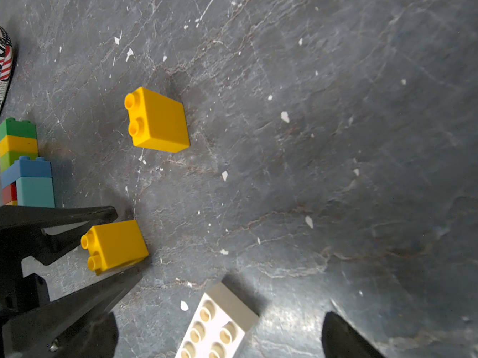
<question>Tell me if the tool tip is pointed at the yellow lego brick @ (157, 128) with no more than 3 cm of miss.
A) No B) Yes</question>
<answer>A</answer>
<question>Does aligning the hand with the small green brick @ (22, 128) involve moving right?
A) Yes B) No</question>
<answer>B</answer>
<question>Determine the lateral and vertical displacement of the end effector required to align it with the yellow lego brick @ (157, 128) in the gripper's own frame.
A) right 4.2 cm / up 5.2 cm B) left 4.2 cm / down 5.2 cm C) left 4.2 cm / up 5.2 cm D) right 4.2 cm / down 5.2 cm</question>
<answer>C</answer>
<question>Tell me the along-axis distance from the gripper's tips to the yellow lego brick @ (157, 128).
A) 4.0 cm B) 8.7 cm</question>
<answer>B</answer>
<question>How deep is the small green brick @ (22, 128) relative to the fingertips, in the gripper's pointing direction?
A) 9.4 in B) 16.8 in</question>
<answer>A</answer>
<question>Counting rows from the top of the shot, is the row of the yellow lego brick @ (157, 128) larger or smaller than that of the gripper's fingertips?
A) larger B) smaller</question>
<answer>B</answer>
